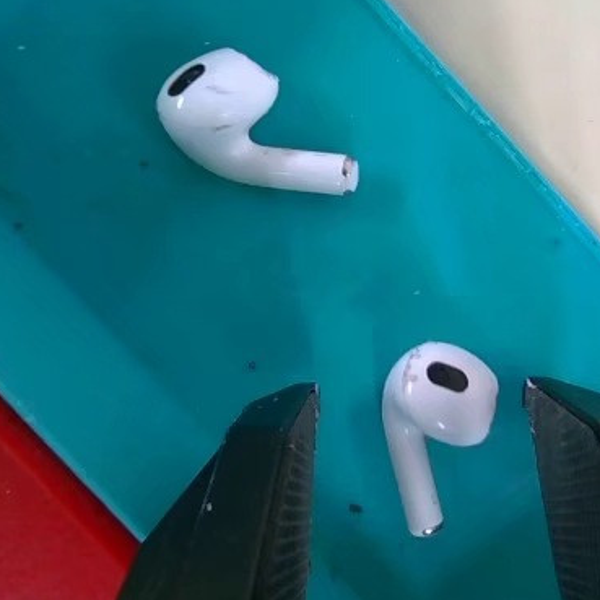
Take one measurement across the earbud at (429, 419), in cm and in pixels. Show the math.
Physical size ≈ 2.6 cm
Endpoints: (398, 483), (465, 349)
Size in pixels = √((465 - 398)² + (483 - 349)²) = 150 px
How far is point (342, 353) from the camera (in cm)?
11.4
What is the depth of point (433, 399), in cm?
10.2
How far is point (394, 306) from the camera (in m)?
0.113
